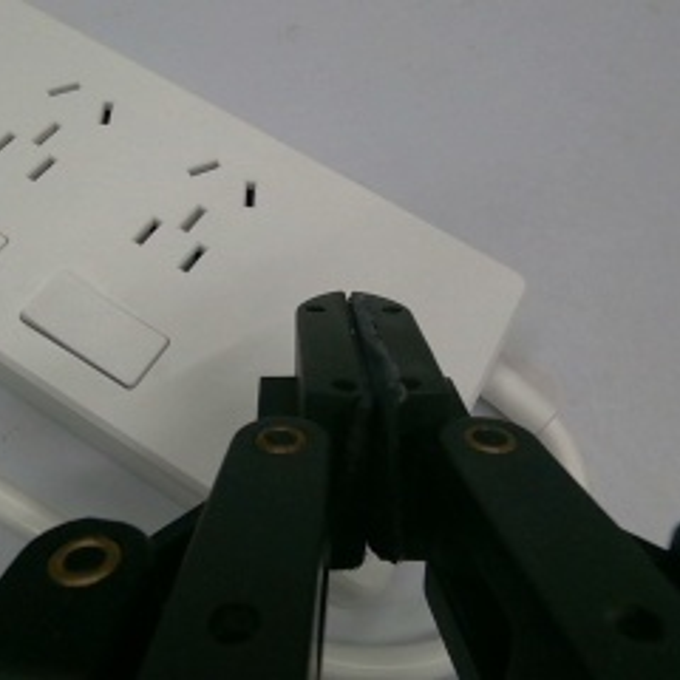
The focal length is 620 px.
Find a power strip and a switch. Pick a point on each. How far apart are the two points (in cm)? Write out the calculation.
Power strip: pixel (77, 219), depth ~ 14.2 cm
Switch: pixel (69, 313), depth ~ 13.0 cm
Gap in the image plane ~ 2.2 cm
Depth gap = 14.2 - 13.0 = 1.2 cm
Total distance = sqrt(gap in the image plane**2 + depth gap**2) = sqrt(2.2**2 + 1.2**2) = 2.5 cm
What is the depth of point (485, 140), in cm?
19.9
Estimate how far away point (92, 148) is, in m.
0.151
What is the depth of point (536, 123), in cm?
20.6
